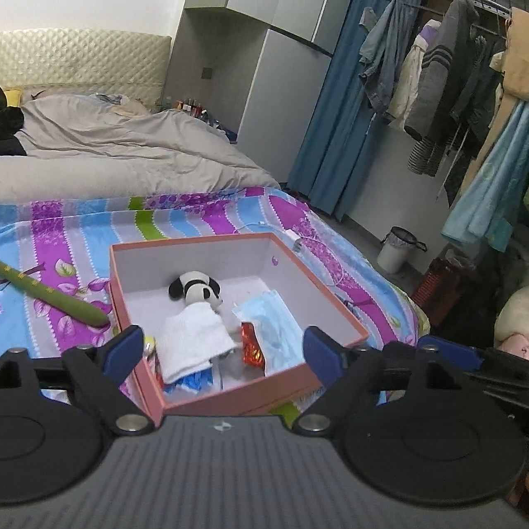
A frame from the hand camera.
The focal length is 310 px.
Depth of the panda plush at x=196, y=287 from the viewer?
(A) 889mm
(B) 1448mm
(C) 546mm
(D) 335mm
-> C
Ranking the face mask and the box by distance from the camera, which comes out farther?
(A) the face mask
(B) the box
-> B
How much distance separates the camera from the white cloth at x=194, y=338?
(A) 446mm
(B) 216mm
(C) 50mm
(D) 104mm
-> A
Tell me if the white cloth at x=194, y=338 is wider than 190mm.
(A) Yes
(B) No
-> B
